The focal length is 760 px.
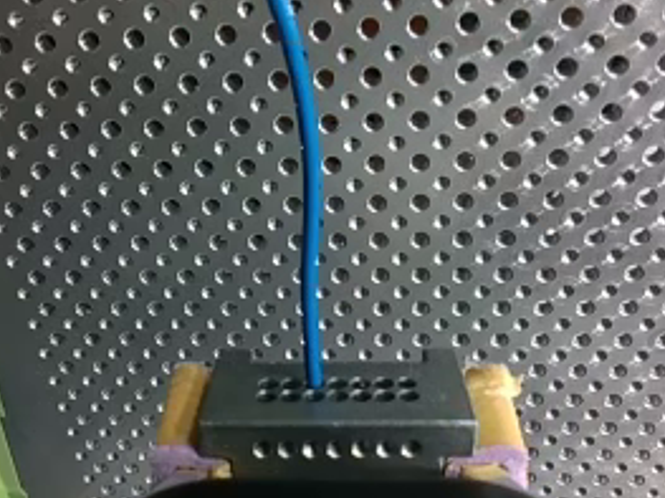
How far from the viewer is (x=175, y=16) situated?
32.4 cm

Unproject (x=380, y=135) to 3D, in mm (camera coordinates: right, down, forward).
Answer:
(21, -51, 341)

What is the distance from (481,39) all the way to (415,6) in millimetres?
30

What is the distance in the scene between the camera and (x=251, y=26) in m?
0.32

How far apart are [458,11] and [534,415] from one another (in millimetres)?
223

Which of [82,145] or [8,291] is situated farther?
[8,291]

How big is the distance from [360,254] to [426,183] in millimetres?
52

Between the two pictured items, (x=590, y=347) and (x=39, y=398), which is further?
(x=39, y=398)

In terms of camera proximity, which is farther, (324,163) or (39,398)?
(39,398)

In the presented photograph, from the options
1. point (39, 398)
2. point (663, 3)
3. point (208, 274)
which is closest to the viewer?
point (663, 3)

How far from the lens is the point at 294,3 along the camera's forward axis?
1.043 feet

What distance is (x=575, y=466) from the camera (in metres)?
0.43

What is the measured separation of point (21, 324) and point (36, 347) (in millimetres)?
16

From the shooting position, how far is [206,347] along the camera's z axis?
0.41m

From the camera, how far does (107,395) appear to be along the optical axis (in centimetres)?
43.9

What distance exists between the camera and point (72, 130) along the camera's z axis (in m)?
0.36

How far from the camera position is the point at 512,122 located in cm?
33.6

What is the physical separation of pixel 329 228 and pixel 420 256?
0.05 m

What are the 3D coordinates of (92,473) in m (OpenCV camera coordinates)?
(-0.152, 0.142, 0.476)

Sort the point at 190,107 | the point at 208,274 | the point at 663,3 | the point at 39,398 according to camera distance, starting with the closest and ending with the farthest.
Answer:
the point at 663,3 < the point at 190,107 < the point at 208,274 < the point at 39,398

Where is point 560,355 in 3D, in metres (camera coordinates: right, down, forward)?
(0.118, 0.055, 0.393)

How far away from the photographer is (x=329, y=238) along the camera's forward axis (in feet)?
1.22

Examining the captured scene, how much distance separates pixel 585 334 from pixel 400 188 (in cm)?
12.4
